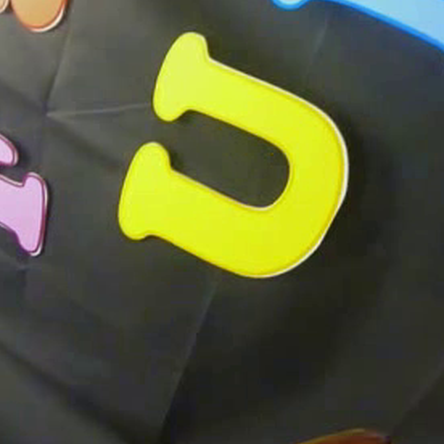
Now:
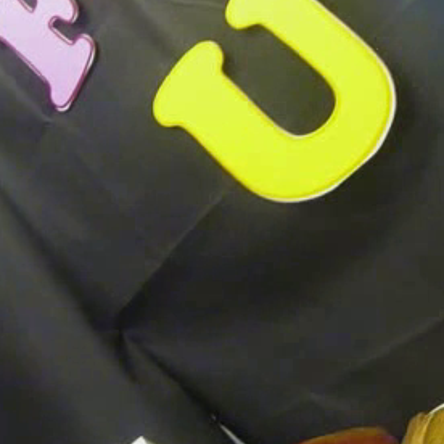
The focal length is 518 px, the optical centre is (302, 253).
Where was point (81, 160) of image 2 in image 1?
[69, 298]
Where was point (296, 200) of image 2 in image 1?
[287, 269]
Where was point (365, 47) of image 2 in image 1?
[296, 98]
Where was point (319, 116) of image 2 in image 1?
[278, 181]
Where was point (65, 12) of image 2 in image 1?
[4, 155]
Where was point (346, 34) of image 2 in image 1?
[274, 92]
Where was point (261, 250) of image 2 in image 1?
[271, 328]
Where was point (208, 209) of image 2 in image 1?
[207, 307]
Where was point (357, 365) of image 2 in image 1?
[414, 406]
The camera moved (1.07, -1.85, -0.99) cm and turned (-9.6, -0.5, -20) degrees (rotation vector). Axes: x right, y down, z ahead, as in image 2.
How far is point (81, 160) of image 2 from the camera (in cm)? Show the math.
In image 1: (69, 298)
Lens distortion: too large to triangulate
Depth: about 81.3 cm
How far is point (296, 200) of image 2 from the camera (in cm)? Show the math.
In image 1: (287, 269)
Lens distortion: too large to triangulate
Depth: about 70.7 cm
